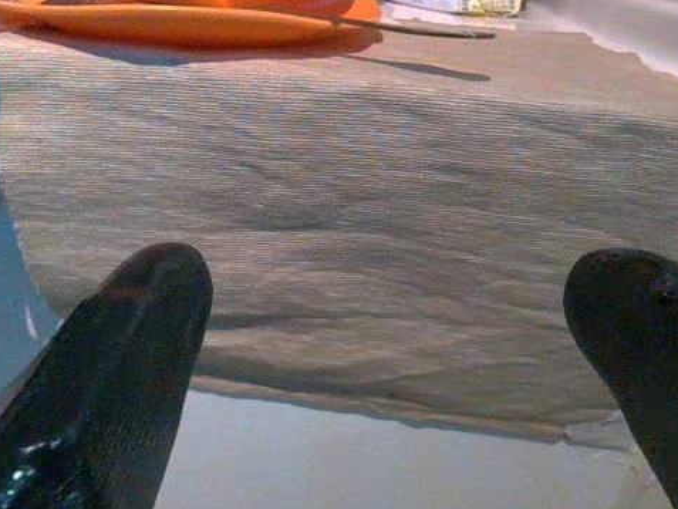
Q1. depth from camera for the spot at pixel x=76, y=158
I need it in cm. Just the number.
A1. 25.6

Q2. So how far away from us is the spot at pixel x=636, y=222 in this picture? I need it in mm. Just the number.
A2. 248

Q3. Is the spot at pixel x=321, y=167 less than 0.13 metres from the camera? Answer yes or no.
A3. No

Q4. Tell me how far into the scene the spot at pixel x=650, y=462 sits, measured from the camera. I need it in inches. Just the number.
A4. 3.3

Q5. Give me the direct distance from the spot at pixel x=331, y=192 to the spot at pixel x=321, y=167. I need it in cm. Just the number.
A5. 1.3

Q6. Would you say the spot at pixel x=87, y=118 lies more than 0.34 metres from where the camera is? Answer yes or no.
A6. No

